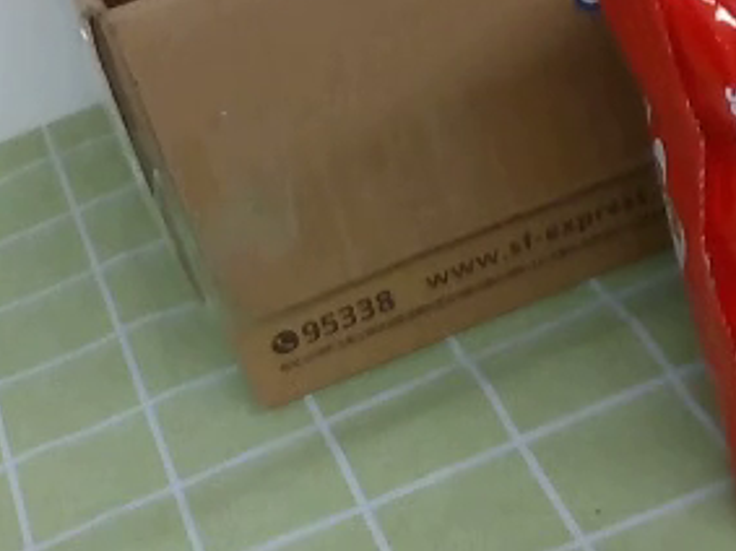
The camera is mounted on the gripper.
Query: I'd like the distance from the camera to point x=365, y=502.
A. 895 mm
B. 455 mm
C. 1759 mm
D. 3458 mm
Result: B
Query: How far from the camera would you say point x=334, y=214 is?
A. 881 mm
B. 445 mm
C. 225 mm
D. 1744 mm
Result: B
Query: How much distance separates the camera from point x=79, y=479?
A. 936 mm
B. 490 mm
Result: B
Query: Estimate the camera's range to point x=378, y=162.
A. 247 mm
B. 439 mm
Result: B
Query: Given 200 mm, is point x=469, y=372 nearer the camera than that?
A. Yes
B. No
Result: B
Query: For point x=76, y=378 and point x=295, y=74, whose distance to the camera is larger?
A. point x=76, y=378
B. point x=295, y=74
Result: A
